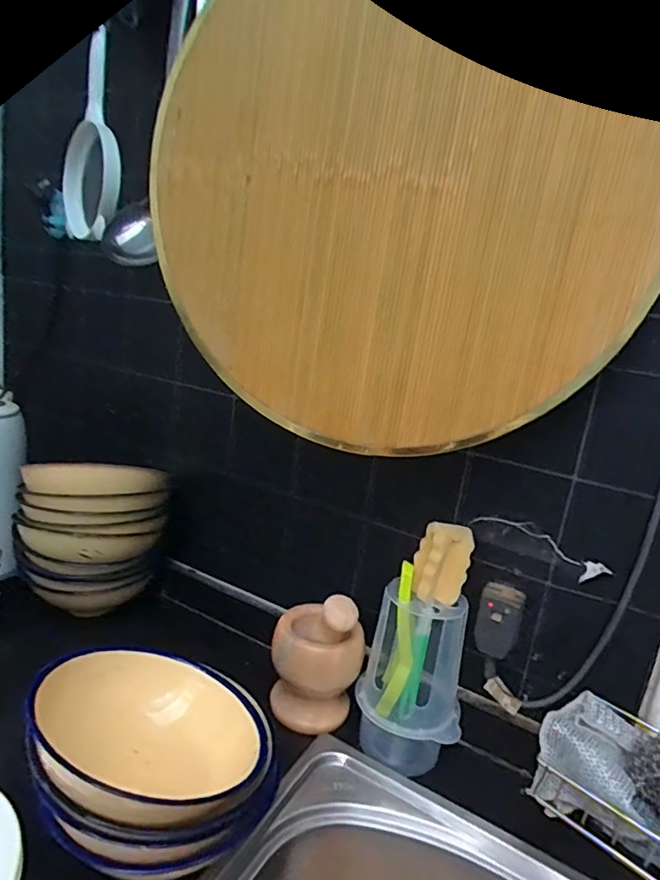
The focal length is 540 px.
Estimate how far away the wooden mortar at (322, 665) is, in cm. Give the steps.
Opposite edges: (332, 595), (332, 732)
Real span ≈ 15.9 cm
Span in the image = 732 - 595 = 137 px
Distance from the camera = focal length · real span / span in the image = 540 · 15.9 / 137 = 62.7 cm
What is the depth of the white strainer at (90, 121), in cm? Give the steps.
Opposite edges: (96, 29), (94, 242)
Real span ≈ 23.5 cm
Span in the image = √((96 - 94)² + (242 - 29)²) = 213 px
Distance from the camera = focal length · real span / span in the image = 540 · 23.5 / 213 = 59.6 cm
